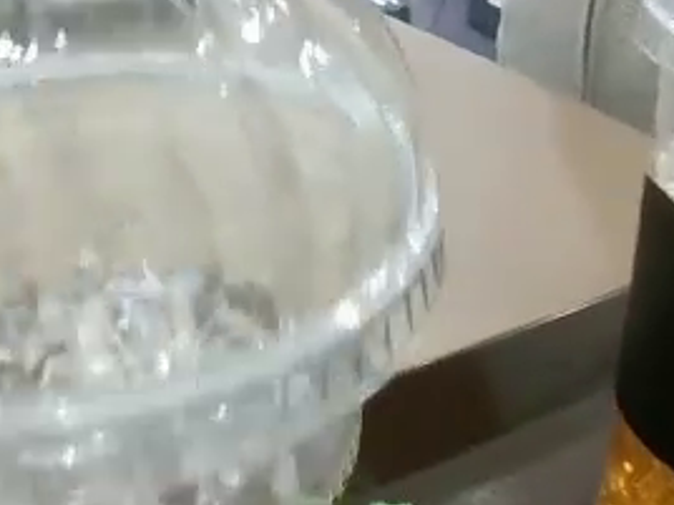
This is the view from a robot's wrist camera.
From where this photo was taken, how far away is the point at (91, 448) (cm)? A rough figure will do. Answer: 8 cm
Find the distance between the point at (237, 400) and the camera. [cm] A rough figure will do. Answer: 9 cm
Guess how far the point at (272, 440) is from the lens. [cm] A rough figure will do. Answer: 9 cm
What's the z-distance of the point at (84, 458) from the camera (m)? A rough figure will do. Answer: 0.08 m
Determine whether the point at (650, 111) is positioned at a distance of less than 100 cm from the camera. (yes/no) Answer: Yes
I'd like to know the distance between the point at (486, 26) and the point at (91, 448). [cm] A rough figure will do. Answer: 378 cm
